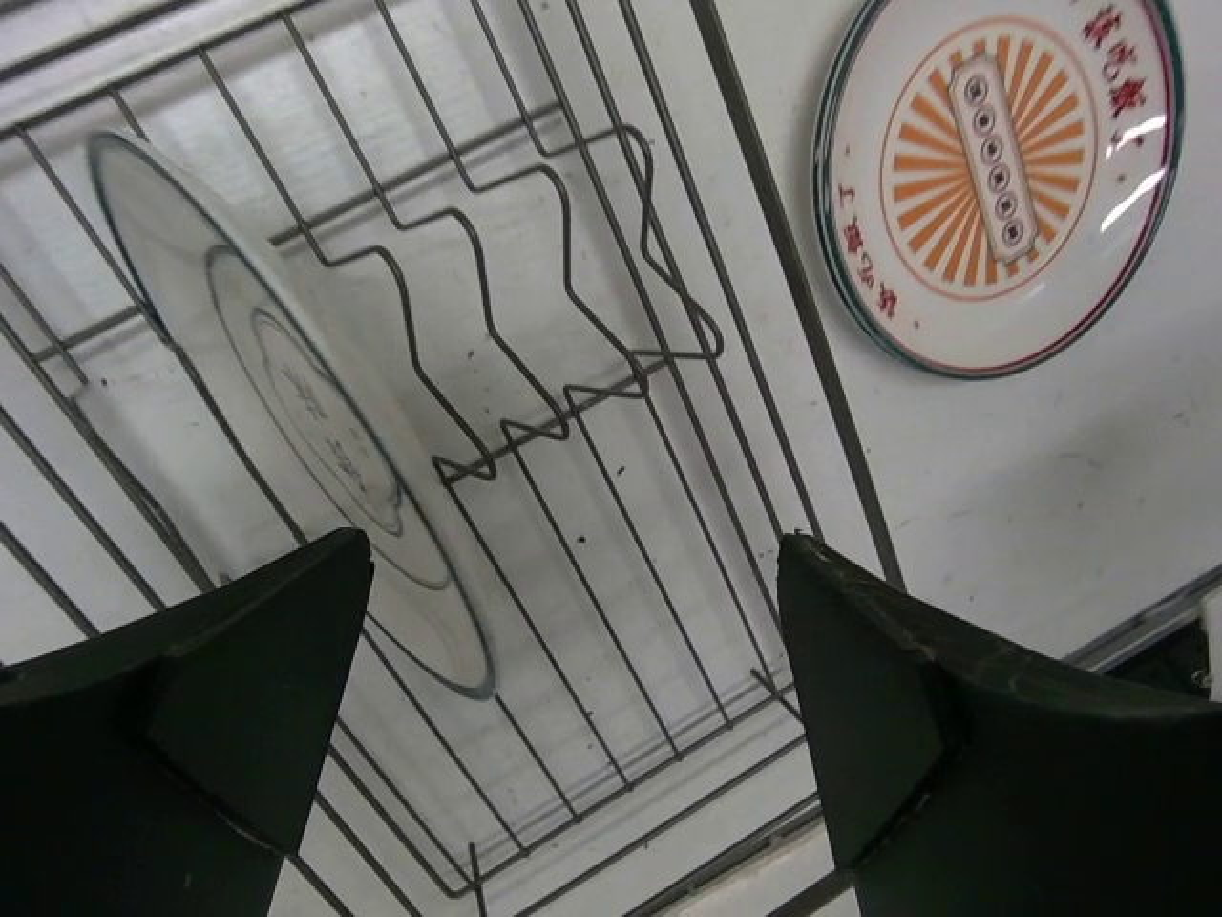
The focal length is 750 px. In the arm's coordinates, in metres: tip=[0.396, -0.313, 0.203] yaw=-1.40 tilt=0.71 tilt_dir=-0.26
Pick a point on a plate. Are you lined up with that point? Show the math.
Plate: pixel (999, 138)
Where the gripper would land if lowered straight down: (441, 403)
Offset right in the picture ≈ 0.265 m
Offset up in the picture ≈ 0.117 m
Picture right, in the arm's axes = (cos(yaw), sin(yaw)) = (cos(-1.40), sin(-1.40)) = (0.170, -0.985)
Picture up, in the arm's axes = (-sin(yaw), cos(yaw)) = (0.985, 0.170)
Move = offset right · picture right + offset up · picture up = 0.265 · (0.170, -0.985) + 0.117 · (0.985, 0.170) = (0.160, -0.241) m
Goal = tip + move = (0.396, -0.313) + (0.160, -0.241) = (0.556, -0.554) m
Distance to move = √(0.160² + (-0.241)²) = 0.289 m
Lined up (within 0.02 m)? 0.289 ≥ 0.02, so no
